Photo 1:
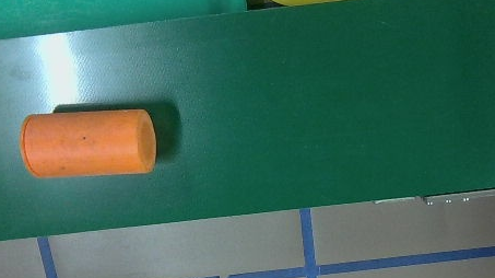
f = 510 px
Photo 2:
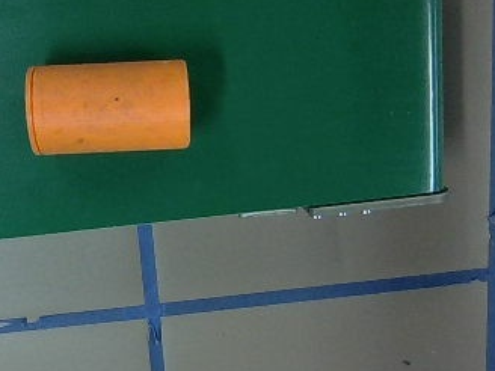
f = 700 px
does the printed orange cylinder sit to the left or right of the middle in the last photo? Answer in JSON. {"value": "left"}
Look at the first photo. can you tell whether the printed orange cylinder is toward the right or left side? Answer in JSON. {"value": "left"}
